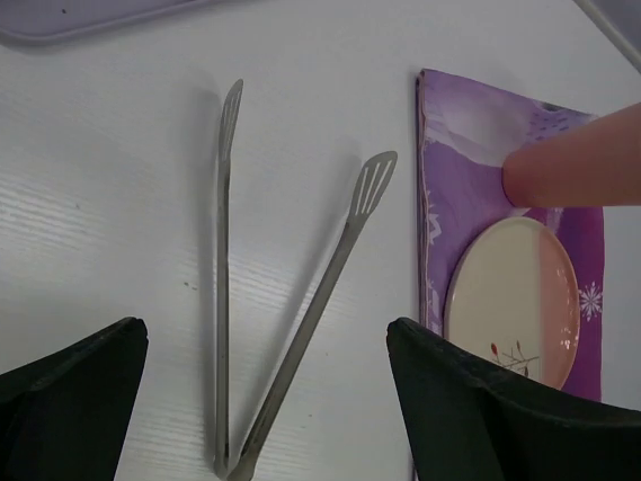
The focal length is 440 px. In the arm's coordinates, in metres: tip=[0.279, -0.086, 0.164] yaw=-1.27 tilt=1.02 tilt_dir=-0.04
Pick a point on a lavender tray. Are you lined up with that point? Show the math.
Lavender tray: pixel (28, 21)
Where the gripper would land if lowered straight down: (161, 310)
Error right in the image: about -0.078 m
Error up in the image: about 0.167 m
Image right, in the arm's axes = (cos(yaw), sin(yaw)) = (cos(-1.27), sin(-1.27)) = (0.296, -0.955)
Image up, in the arm's axes = (-sin(yaw), cos(yaw)) = (0.955, 0.296)
Move = error right * image right + error up * image up = -0.078 * (0.296, -0.955) + 0.167 * (0.955, 0.296) = (0.136, 0.124) m
Goal = tip + move = (0.279, -0.086) + (0.136, 0.124) = (0.415, 0.038) m
Length of the move = sqrt(0.136^2 + 0.124^2) = 0.184 m
Lined up (within 0.02 m)? 0.184 >= 0.02, so no
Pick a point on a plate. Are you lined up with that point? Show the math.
Plate: pixel (512, 303)
Where the gripper would land if lowered straight down: (161, 310)
Error right in the image: about 0.345 m
Error up in the image: about -0.001 m
Image right, in the arm's axes = (cos(yaw), sin(yaw)) = (cos(-1.27), sin(-1.27)) = (0.296, -0.955)
Image up, in the arm's axes = (-sin(yaw), cos(yaw)) = (0.955, 0.296)
Move = error right * image right + error up * image up = 0.345 * (0.296, -0.955) + (-0.001) * (0.955, 0.296) = (0.101, -0.330) m
Goal = tip + move = (0.279, -0.086) + (0.101, -0.330) = (0.380, -0.416) m
Length of the move = sqrt(0.101^2 + (-0.330)^2) = 0.345 m
Lined up (within 0.02 m)? 0.345 >= 0.02, so no
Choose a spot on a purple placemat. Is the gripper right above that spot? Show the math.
Purple placemat: pixel (474, 123)
Where the gripper would land if lowered straight down: (161, 310)
Error right in the image: about 0.290 m
Error up in the image: about 0.171 m
Image right, in the arm's axes = (cos(yaw), sin(yaw)) = (cos(-1.27), sin(-1.27)) = (0.296, -0.955)
Image up, in the arm's axes = (-sin(yaw), cos(yaw)) = (0.955, 0.296)
Move = error right * image right + error up * image up = 0.290 * (0.296, -0.955) + 0.171 * (0.955, 0.296) = (0.249, -0.226) m
Goal = tip + move = (0.279, -0.086) + (0.249, -0.226) = (0.528, -0.312) m
Length of the move = sqrt(0.249^2 + (-0.226)^2) = 0.336 m
Lined up (within 0.02 m)? 0.336 >= 0.02, so no
